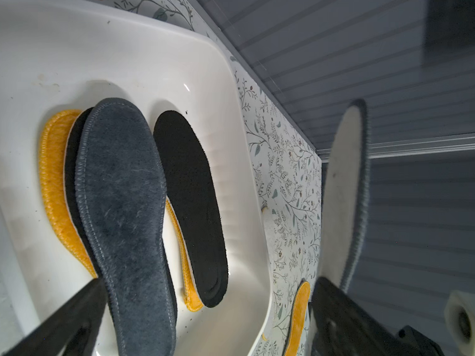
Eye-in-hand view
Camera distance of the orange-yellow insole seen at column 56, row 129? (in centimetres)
The orange-yellow insole seen at column 56, row 129 sits about 17.5 cm away.
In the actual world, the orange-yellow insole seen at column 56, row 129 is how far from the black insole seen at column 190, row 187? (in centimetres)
Approximately 14.4 cm.
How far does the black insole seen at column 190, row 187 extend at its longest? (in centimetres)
Best guess, 23.3 cm.
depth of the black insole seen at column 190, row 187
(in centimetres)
Close to 26.1 cm.
